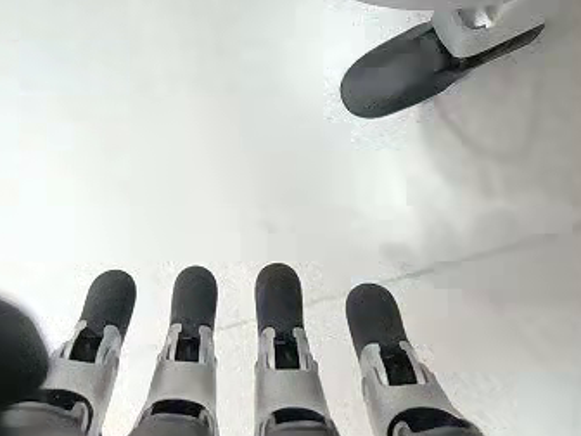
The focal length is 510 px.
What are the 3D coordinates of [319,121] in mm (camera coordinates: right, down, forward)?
(16, -60, 355)

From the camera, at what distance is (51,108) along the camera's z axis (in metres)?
0.406

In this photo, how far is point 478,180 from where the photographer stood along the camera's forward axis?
32.9cm

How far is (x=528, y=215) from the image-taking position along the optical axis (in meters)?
0.326

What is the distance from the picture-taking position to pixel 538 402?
348mm

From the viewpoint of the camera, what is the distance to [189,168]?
385mm

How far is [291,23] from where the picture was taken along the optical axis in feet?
1.130

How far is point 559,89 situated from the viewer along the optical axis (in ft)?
0.998

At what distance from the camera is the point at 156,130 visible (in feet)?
1.263

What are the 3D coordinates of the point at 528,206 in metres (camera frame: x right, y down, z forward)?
(0.131, -0.004, 0.325)

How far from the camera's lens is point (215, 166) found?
1.248 feet

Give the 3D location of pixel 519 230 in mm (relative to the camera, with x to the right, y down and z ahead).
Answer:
(129, 10, 329)
